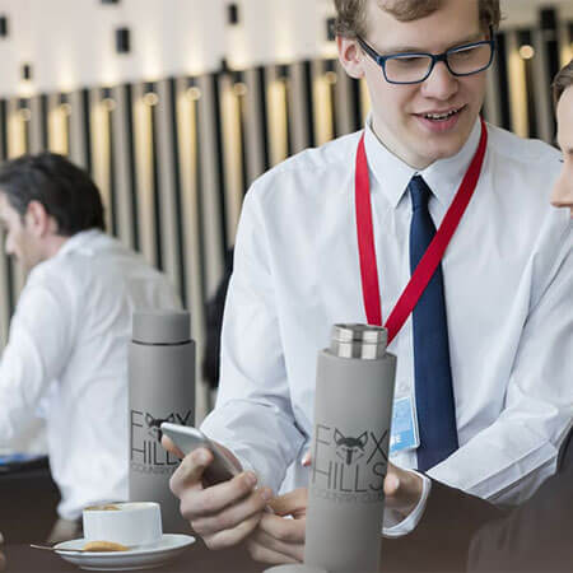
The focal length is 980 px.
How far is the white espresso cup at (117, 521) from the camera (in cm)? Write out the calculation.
Edges: (82, 524), (162, 524)
Real span ≈ 10.4 cm
Span in pixels = 162 − 82 = 80 px
Distance from the camera = focal length × real span ÷ span in pixels = 980 × 10.4 ÷ 80 = 127.4 cm
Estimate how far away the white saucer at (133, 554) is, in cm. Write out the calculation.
Edges: (53, 549), (196, 541)
Real span ≈ 17.9 cm
Span in pixels = √((196 − 53)² + (549 − 541)²) = 143 px
Distance from the camera = focal length × real span ÷ span in pixels = 980 × 17.9 ÷ 143 = 122.7 cm
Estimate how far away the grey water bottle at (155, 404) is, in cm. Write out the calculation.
Edges: (163, 310), (163, 531)
Real span ≈ 31.3 cm
Span in pixels = 531 − 310 = 221 px
Distance from the camera = focal length × real span ÷ span in pixels = 980 × 31.3 ÷ 221 = 138.8 cm
